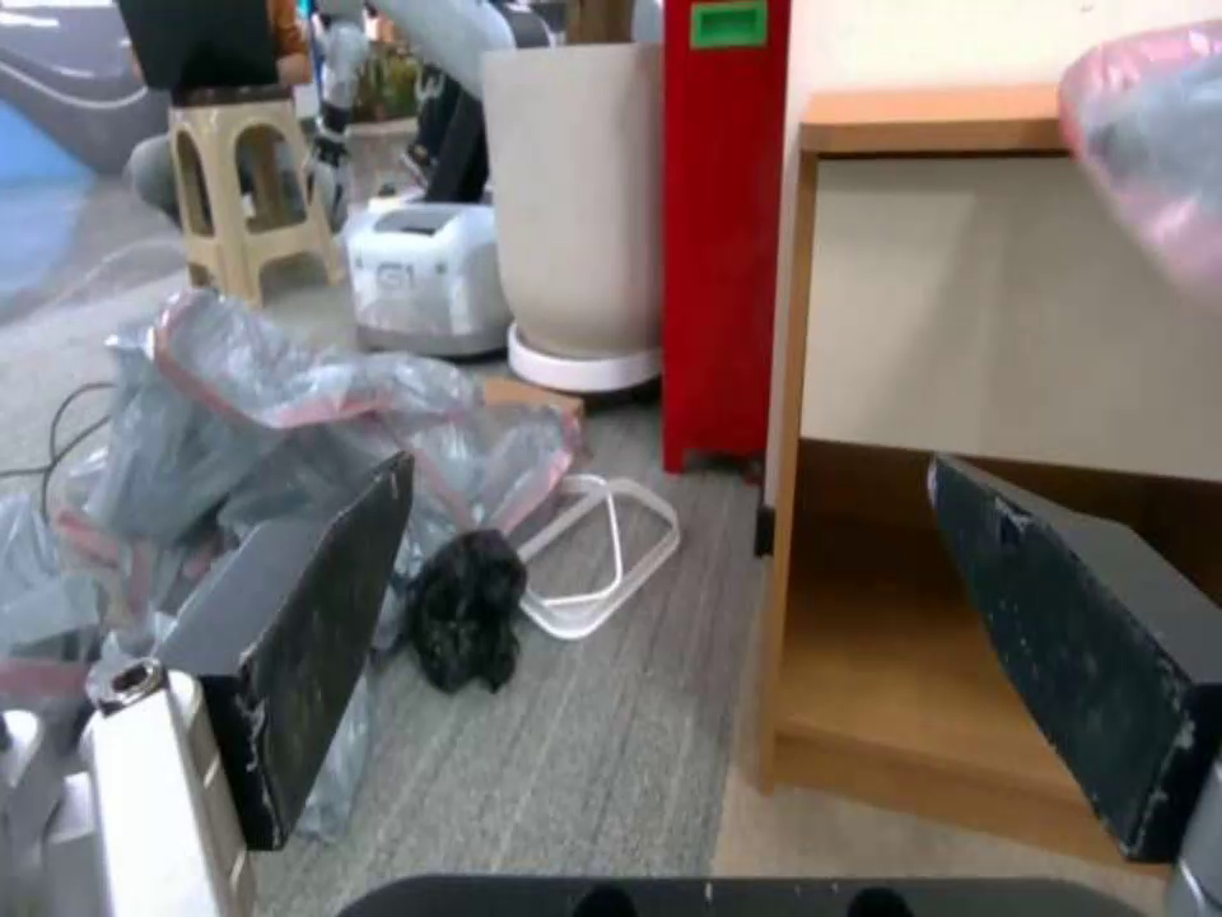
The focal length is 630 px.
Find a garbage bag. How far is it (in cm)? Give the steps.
Location: (465, 596)
Edges: (407, 611), (516, 611)
Span in the image = 516 − 407 = 109 px
Real span ≈ 11.7 cm
Depth = focal length × real span / span in the image = 630 × 11.7 / 109 = 67.6 cm
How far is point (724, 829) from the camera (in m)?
0.549
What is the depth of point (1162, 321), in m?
0.356
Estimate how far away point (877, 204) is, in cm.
38.0
